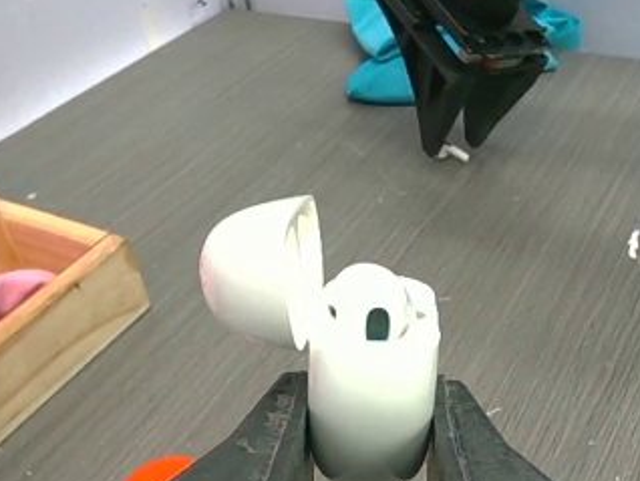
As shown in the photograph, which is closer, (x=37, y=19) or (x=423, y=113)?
(x=423, y=113)

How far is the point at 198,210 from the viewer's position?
593 millimetres

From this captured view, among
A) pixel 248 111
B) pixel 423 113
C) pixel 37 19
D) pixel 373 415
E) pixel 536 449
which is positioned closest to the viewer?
pixel 373 415

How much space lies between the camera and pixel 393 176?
0.599 metres

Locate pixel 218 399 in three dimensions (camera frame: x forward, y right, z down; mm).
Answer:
(430, -55, 87)

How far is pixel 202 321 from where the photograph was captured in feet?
1.600

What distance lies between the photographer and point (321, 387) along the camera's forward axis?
0.386 ft

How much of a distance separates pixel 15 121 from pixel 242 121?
0.233 meters

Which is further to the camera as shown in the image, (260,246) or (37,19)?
(37,19)

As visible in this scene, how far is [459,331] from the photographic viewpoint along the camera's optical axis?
1.469ft

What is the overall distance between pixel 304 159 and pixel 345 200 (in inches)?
2.91

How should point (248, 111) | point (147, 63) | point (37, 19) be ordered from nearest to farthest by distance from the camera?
point (248, 111), point (37, 19), point (147, 63)

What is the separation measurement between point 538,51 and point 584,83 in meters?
0.163

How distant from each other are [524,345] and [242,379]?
0.158 meters

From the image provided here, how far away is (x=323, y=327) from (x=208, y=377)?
33.8cm

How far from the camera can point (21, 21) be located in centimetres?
76.3

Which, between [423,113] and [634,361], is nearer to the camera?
[634,361]

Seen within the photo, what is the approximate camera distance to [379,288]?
122mm

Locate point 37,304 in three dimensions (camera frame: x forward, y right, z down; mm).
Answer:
(432, -151, 35)

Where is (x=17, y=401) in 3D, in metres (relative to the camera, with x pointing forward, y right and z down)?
(0.429, -0.162, 0.087)

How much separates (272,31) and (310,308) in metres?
0.788

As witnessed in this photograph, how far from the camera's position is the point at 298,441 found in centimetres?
11.5

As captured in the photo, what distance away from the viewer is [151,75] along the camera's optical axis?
0.815 meters
